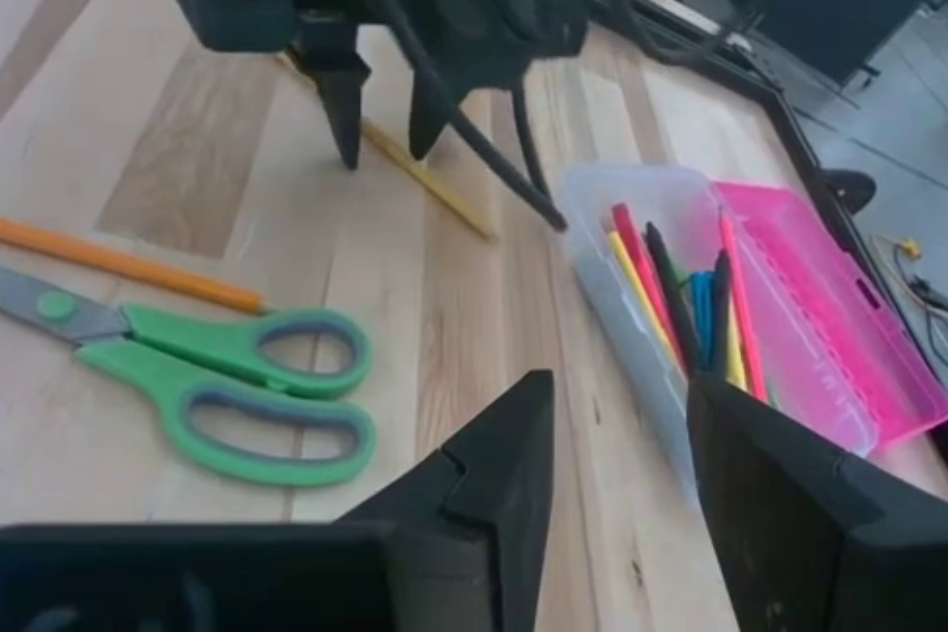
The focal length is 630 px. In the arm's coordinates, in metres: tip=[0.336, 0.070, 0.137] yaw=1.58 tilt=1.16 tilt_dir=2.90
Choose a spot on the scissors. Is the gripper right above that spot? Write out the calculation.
Scissors: at (194, 361)
Spot straight below the gripper: (358, 611)
Offset right in the picture ≈ -0.077 m
Offset up in the picture ≈ 0.073 m
Picture right, in the arm's axes = (cos(yaw), sin(yaw)) = (cos(1.58), sin(1.58)) = (-0.009, 1.000)
Picture up, in the arm's axes = (-sin(yaw), cos(yaw)) = (-1.000, -0.009)
Move = offset right × picture right + offset up × picture up = -0.077 × (-0.009, 1.000) + 0.073 × (-1.000, -0.009) = (-0.072, -0.078) m
Target = tip + move = (0.336, 0.070) + (-0.072, -0.078) = (0.264, -0.008) m
Length of the move = √((-0.072)² + (-0.078)²) = 0.106 m
Lined up (within 0.02 m)? 0.106 ≥ 0.02, so no
